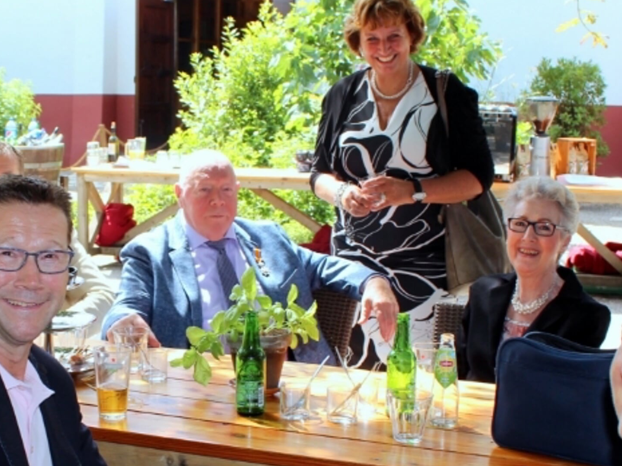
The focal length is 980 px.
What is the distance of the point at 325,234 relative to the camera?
21.0 ft

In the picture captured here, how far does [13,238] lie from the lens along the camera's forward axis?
1984mm

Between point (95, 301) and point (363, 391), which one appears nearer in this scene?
point (363, 391)

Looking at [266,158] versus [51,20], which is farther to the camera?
[51,20]

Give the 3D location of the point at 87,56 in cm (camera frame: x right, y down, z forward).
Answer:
(-309, -244, 1351)

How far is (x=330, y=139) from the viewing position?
372 cm

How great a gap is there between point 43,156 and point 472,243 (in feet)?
17.0

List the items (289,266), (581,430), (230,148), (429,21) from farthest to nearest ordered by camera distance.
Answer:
(230,148), (429,21), (289,266), (581,430)

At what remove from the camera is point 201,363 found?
8.27 ft

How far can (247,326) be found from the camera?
248 centimetres

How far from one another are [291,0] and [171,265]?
983 cm

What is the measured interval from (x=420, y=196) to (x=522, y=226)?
0.53 metres

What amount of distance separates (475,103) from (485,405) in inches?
53.9

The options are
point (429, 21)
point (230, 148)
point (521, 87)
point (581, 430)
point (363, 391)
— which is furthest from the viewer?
point (521, 87)

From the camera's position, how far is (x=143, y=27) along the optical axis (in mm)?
13608

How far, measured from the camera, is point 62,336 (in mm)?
2809

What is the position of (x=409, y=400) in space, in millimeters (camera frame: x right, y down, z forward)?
(234, 398, 2319)

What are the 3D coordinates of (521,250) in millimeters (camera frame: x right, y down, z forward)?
(647, 55, 3007)

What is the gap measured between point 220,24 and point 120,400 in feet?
42.5

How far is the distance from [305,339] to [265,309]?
0.15 metres

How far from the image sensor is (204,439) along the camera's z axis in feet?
7.49

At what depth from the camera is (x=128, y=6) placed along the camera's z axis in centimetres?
1365

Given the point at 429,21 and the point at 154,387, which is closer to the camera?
the point at 154,387
